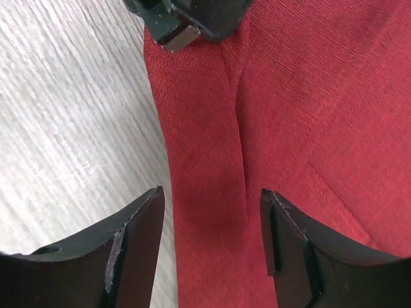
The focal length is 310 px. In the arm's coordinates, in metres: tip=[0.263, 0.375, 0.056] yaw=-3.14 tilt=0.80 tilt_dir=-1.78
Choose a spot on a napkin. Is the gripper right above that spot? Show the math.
Napkin: at (344, 107)
Going straight down, the gripper lands at: (205, 190)
Offset right in the picture ≈ 0.090 m
Offset up in the picture ≈ 0.048 m
Picture right, in the arm's axes = (cos(yaw), sin(yaw)) = (cos(-3.14), sin(-3.14)) = (-1.000, -0.002)
Picture up, in the arm's axes = (-sin(yaw), cos(yaw)) = (0.002, -1.000)
Move = offset right × picture right + offset up × picture up = 0.090 × (-1.000, -0.002) + 0.048 × (0.002, -1.000) = (-0.090, -0.048) m
New position = tip + move = (0.263, 0.375) + (-0.090, -0.048) = (0.173, 0.327) m
Distance to move = √((-0.090)² + (-0.048)²) = 0.102 m
Lined up (within 0.02 m)? 0.102 ≥ 0.02, so no
